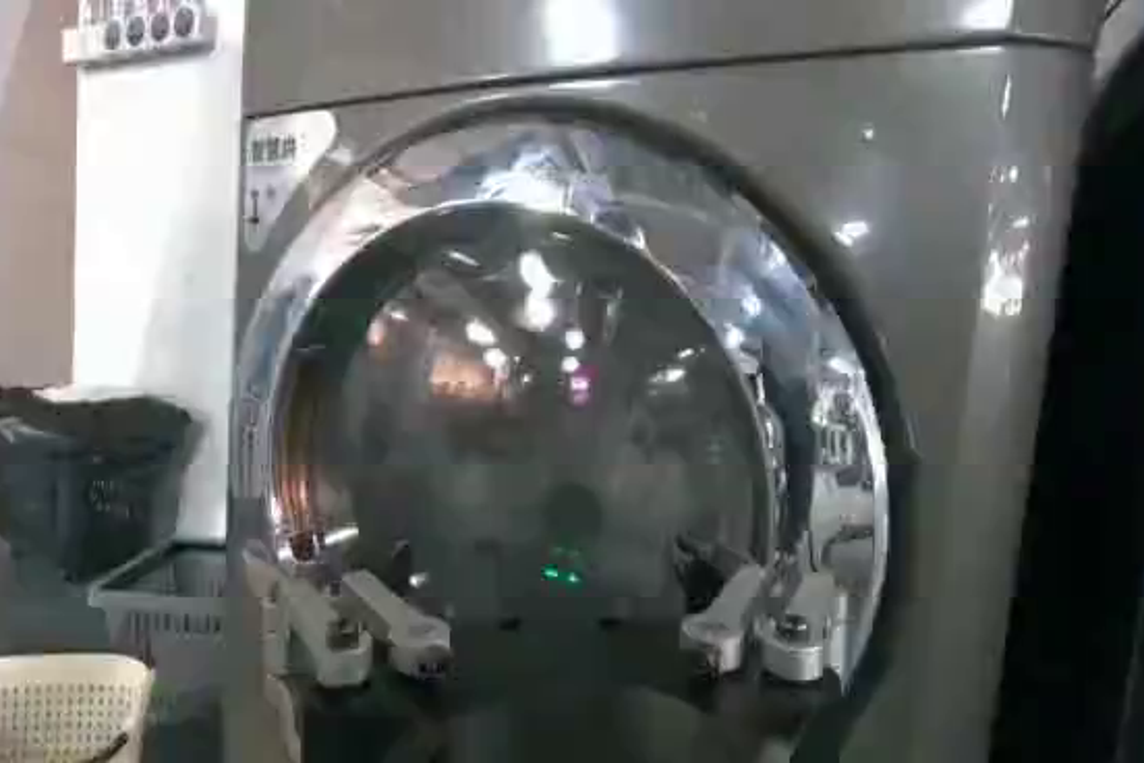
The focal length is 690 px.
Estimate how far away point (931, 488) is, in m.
0.418
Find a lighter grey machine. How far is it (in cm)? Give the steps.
Position in the image: (653, 237)
Opposite edges: (237, 381), (1037, 381)
Size in the image = 1037 − 237 = 800 px
Physical size ≈ 60.3 cm
Distance from the camera = focal length × physical size ÷ size in the image = 690 × 60.3 ÷ 800 = 52.0 cm
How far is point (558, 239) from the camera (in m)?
0.520
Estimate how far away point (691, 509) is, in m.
0.490
